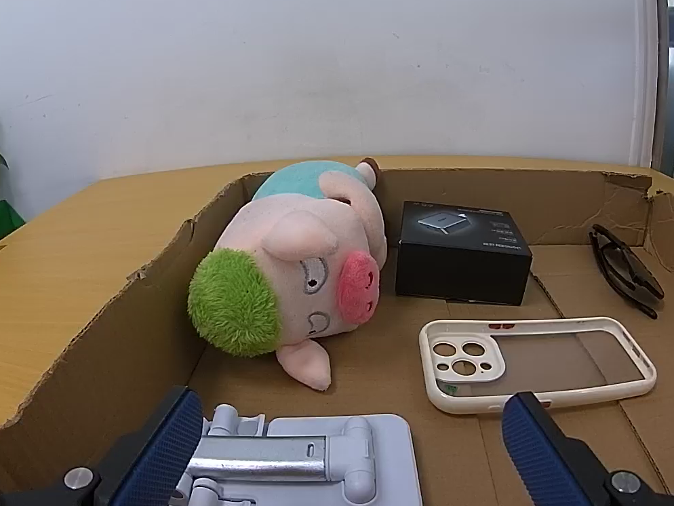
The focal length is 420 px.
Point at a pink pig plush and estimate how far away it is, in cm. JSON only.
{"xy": [289, 275], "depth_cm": 21.5}
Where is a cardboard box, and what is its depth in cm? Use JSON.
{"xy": [463, 254], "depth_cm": 29.2}
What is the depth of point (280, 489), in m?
0.153
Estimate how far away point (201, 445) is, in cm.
16.2
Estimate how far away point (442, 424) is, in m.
0.203
